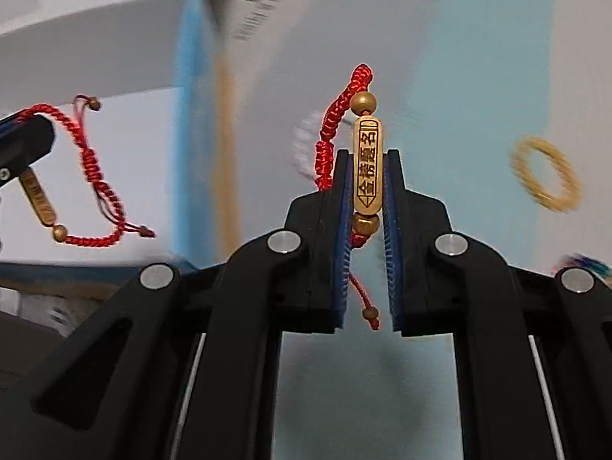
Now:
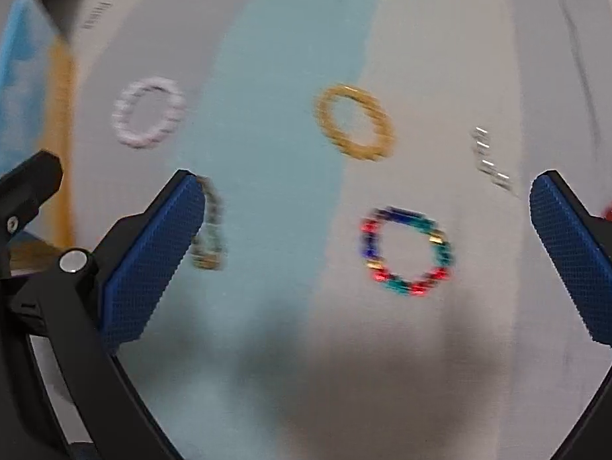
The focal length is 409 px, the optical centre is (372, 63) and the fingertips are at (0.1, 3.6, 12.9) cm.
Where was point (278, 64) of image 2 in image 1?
[470, 110]
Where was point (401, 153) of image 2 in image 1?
[585, 206]
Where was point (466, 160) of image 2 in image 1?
out of view
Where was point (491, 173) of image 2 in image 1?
out of view
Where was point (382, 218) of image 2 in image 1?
[571, 263]
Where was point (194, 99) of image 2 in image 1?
[392, 137]
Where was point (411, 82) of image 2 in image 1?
[589, 139]
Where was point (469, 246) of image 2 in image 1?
out of view
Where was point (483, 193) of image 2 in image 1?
out of view
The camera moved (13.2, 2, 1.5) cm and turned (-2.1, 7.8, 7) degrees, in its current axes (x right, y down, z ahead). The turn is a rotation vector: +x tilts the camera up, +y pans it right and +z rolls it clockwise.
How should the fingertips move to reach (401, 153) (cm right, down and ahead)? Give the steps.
Same point in image 1: (585, 206)
Lens distortion: too large to triangulate
Depth by eye ≈ 31.6 cm
Right of the camera ≈ 2.3 cm
Down from the camera ≈ 7.1 cm
From the fingertips = (right, down, depth) - fingertips = (2.3, 7.1, 31.6) - (0.1, 3.6, 12.9) = (2.2, 3.5, 18.7) cm
Between the fingers? no
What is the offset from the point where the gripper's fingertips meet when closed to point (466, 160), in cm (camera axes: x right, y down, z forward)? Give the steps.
Same point in image 1: out of view, so can't triangulate
Depth by eye ≈ 31.2 cm
Right of the camera ≈ 7.5 cm
Down from the camera ≈ 7.6 cm
From the fingertips = (right, down, depth) - fingertips = (7.5, 7.6, 31.2) - (0.1, 3.6, 12.9) = (7.4, 4.0, 18.3) cm
Between the fingers? no
